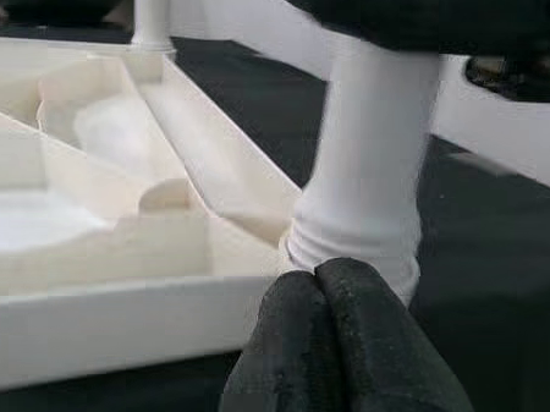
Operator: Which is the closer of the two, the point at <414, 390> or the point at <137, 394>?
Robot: The point at <414, 390>.
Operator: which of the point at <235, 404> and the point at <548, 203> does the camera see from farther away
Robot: The point at <548, 203>.
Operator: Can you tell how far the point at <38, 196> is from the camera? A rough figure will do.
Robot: About 28 centimeters.
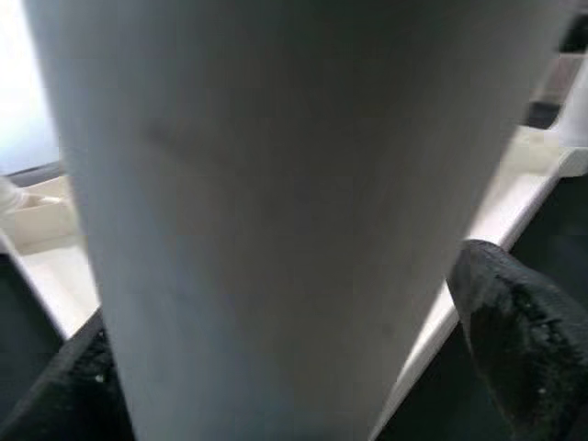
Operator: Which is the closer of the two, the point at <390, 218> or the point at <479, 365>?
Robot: The point at <390, 218>.
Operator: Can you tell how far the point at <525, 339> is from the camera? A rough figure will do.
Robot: About 7 centimeters.
